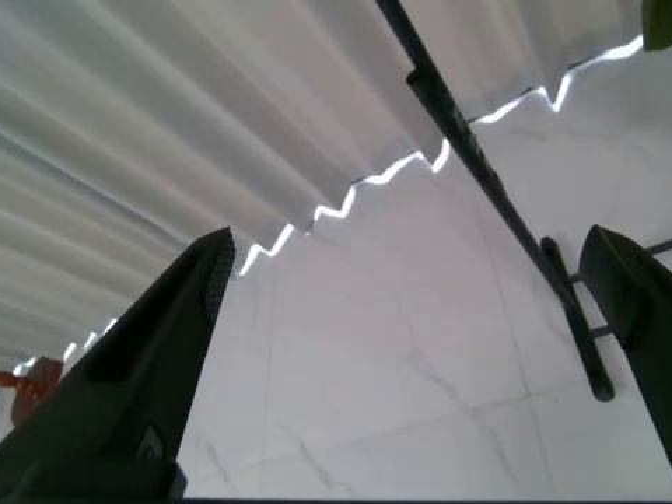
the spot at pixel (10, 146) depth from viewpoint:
1.36 m
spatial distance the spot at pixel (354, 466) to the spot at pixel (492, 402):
0.40 m
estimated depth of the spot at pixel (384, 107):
1.36 m
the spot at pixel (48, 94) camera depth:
1.25 m
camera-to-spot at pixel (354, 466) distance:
1.17 m
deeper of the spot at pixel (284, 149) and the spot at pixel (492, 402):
the spot at pixel (284, 149)
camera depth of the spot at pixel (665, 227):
0.97 m
